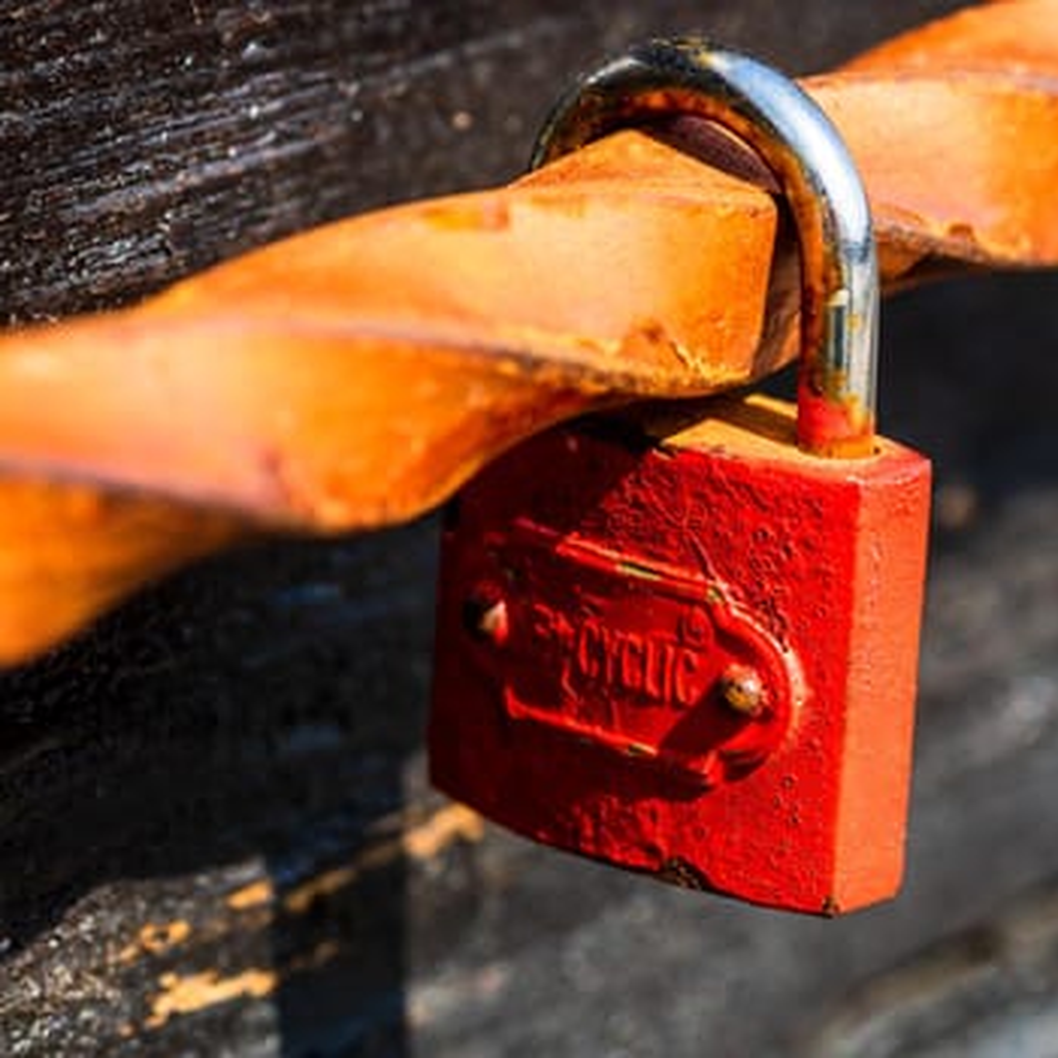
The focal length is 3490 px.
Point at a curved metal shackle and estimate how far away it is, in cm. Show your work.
Position in the image: (802, 188)
Opposite edges: (654, 40), (875, 445)
Span in the image = √((875 - 654)² + (445 - 40)²) = 461 px
Actual span ≈ 3.7 cm
Depth = focal length × actual span / span in the image = 3490 × 3.7 / 461 = 28.0 cm
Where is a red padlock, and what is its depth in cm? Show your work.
Position in the image: (702, 575)
Opposite edges: (672, 878), (751, 61)
Span in the image = √((751 - 672)² + (878 - 61)²) = 821 px
Actual span ≈ 6.9 cm
Depth = focal length × actual span / span in the image = 3490 × 6.9 / 821 = 29.3 cm
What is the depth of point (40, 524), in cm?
23.4
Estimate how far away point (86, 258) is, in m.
0.315
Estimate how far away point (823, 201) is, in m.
0.278
